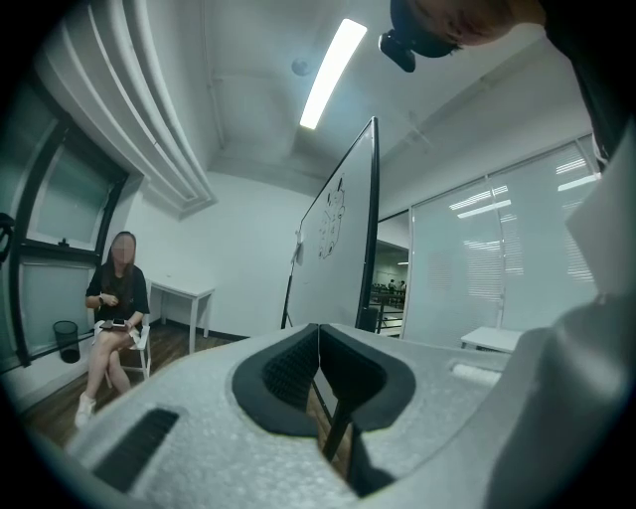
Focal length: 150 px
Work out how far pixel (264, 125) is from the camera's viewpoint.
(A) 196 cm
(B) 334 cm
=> A
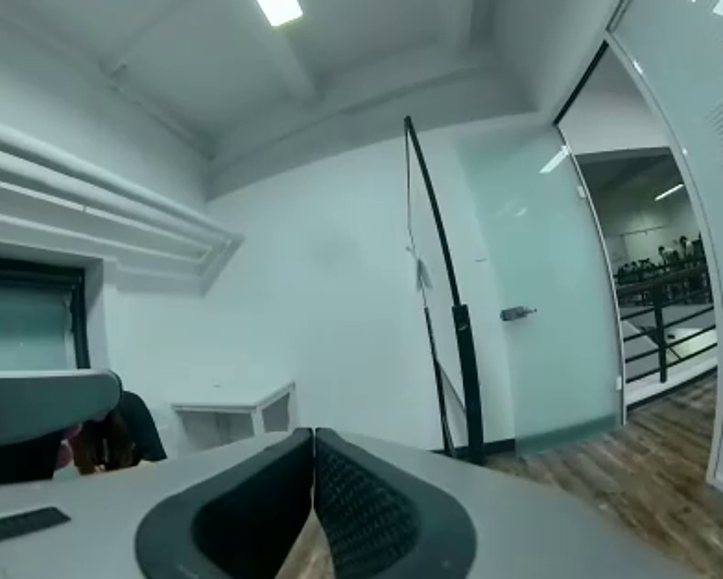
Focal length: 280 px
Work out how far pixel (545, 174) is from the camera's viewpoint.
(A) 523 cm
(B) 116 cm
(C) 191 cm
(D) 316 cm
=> C
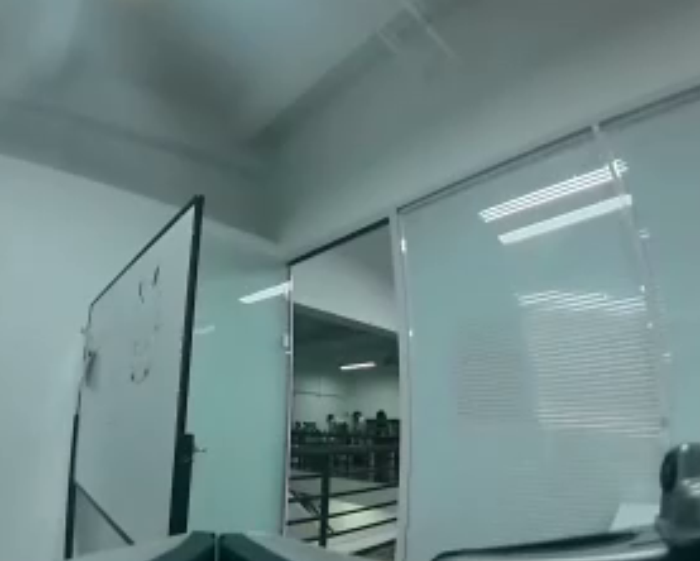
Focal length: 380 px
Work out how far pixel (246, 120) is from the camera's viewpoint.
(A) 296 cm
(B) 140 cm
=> A
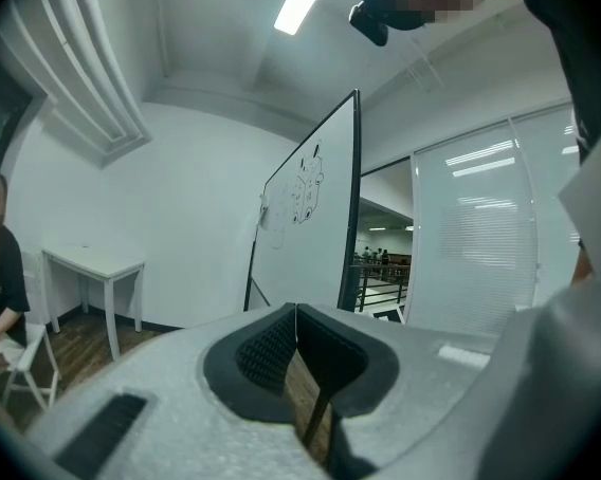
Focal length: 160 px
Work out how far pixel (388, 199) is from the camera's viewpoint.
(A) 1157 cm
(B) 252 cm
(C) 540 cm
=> B
